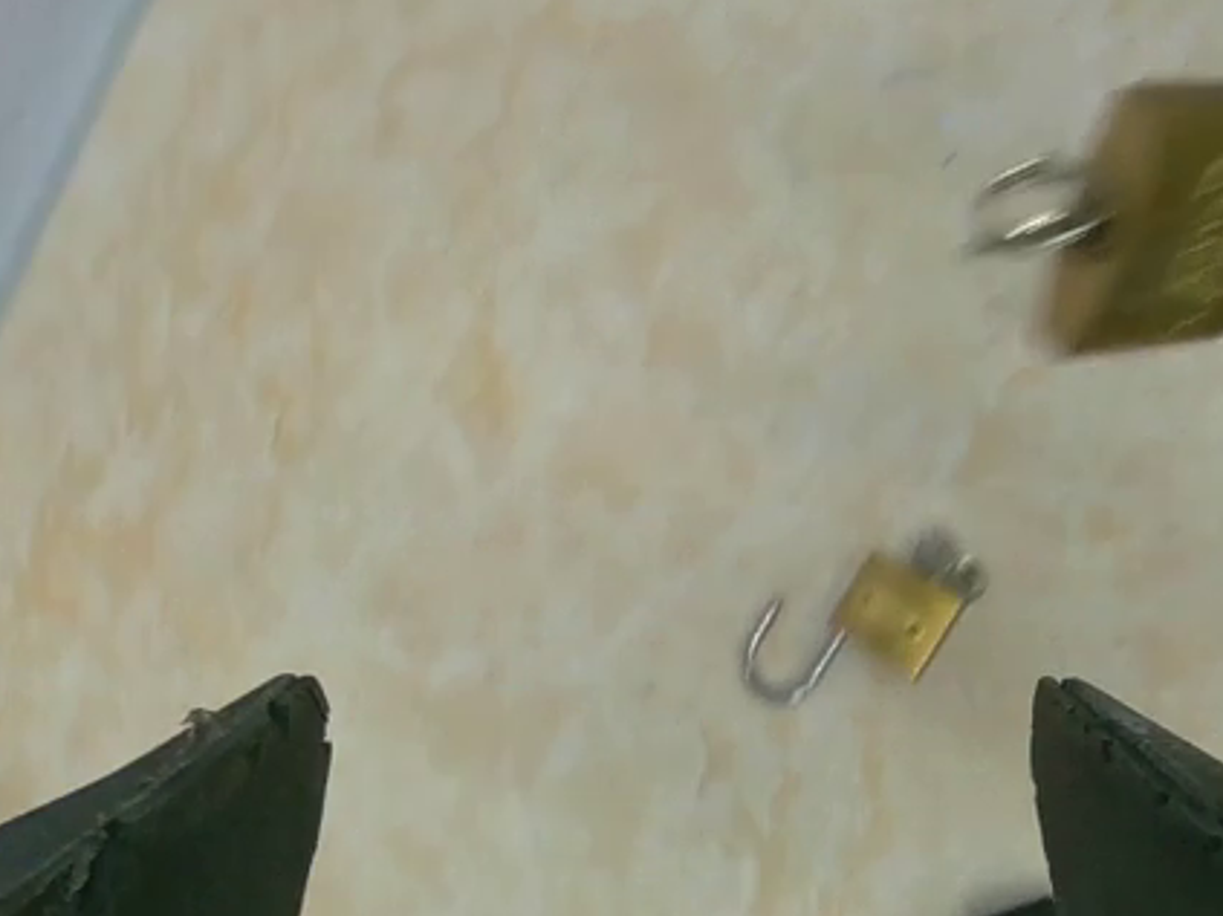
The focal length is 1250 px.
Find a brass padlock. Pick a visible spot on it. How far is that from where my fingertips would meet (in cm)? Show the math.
Where the fingertips would meet: at (676, 714), depth ≈ 14.9 cm
Brass padlock: at (1195, 177), depth ≈ 15.6 cm
Forward = object depth - fingertip depth = 15.6 - 14.9 = 0.7 cm
Right of the fingertips ≈ 6.5 cm
Down from the fingertips ≈ -6.6 cm
Straight-line distance = √(forward² + right² + down²) = √(0.7² + 6.5² + (-6.6)²) = 9.3 cm
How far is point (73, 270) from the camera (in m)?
0.577
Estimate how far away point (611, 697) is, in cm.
46.0
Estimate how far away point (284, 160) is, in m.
0.554
